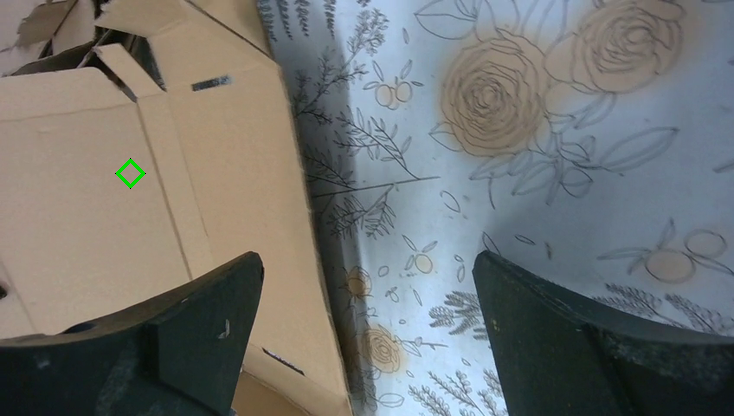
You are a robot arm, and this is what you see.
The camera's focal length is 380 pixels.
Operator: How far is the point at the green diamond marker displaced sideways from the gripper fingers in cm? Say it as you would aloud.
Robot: left by seventeen centimetres
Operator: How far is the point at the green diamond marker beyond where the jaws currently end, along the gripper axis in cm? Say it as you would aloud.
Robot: eleven centimetres
